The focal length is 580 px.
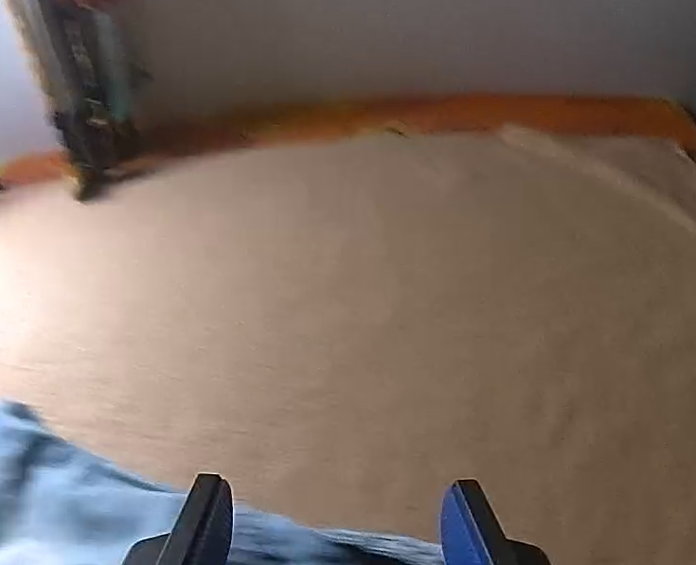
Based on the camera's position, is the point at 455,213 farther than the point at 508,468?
Yes

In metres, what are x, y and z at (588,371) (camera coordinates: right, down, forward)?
(0.134, 0.047, 0.301)

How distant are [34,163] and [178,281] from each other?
336 mm

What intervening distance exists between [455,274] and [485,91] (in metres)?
0.25

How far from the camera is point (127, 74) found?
509mm

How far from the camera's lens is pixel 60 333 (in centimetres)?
38.5

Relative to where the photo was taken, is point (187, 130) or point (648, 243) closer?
point (648, 243)

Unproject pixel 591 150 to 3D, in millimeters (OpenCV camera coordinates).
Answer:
(201, -111, 446)

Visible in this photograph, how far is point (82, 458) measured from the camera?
0.842 feet

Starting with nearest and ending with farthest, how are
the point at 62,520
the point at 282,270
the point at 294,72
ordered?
1. the point at 62,520
2. the point at 282,270
3. the point at 294,72

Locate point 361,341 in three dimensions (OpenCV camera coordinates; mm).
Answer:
(8, 34, 339)

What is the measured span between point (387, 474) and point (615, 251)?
0.21m

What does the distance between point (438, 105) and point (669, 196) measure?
0.748ft

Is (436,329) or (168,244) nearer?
(436,329)

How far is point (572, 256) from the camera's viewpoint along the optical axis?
1.196 feet

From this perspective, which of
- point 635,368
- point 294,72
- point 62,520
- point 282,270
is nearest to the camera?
point 62,520

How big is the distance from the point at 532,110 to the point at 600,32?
0.10 m

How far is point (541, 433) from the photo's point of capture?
280mm

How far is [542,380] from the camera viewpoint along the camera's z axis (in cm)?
30.2

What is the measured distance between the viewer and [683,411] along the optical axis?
0.897ft

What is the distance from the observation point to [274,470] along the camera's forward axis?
288mm

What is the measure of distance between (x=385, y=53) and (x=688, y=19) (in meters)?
0.29

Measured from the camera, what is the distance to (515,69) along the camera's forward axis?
0.50 meters
